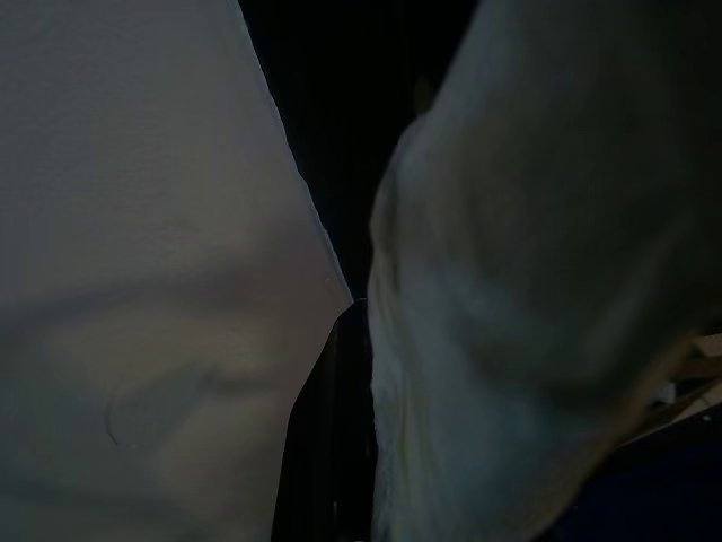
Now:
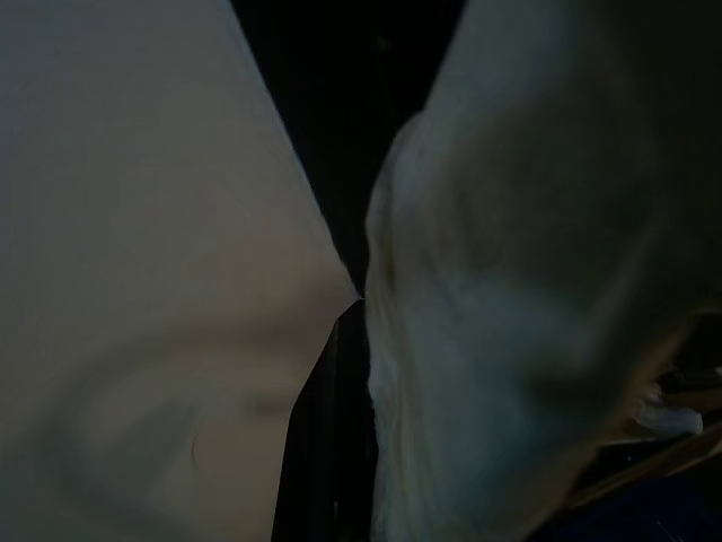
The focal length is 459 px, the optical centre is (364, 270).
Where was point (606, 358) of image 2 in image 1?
on the gripper
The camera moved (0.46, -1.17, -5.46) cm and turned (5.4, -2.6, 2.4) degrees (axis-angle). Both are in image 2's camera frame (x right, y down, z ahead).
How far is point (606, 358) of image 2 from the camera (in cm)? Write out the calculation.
Match in image 1: it moves with the camera, so can't triangulate
Depth by eye ≈ 7.5 cm
